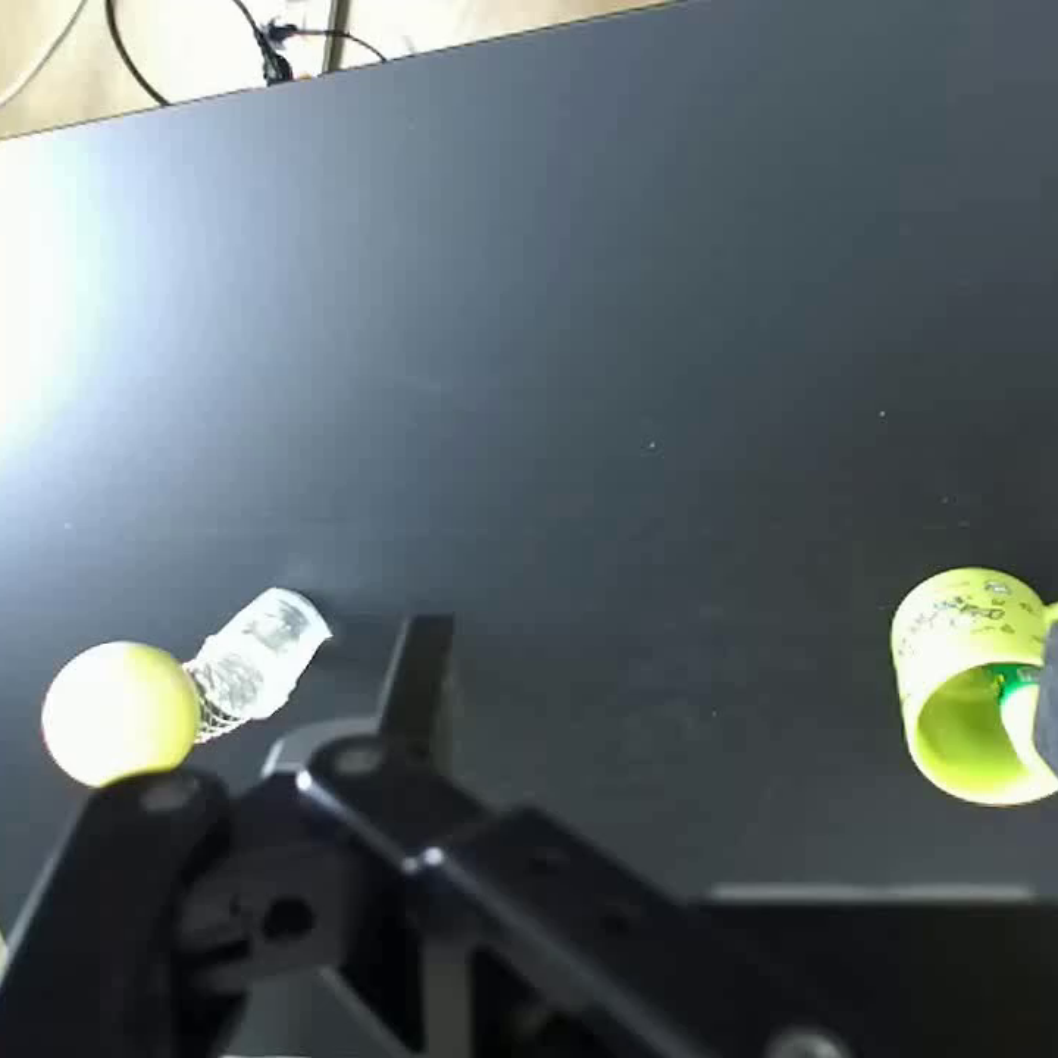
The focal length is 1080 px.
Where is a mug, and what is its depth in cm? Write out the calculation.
Location: (964, 626)
Edge pixels: (982, 804), (1034, 592)
Size in the image = √((1034 - 982)² + (804 - 592)²) = 218 px
Real size ≈ 11.4 cm
Distance = focal length · real size / size in the image = 1080 · 11.4 / 218 = 56.5 cm
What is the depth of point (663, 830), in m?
0.702
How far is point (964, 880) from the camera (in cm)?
67.7
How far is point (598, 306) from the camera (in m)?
0.568
